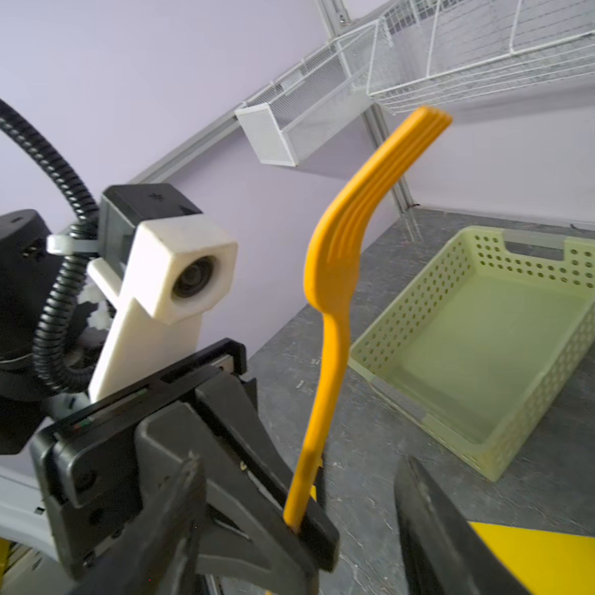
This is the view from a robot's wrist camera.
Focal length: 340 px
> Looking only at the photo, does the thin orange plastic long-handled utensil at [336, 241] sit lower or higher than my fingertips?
higher
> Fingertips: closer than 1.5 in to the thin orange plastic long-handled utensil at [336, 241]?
no
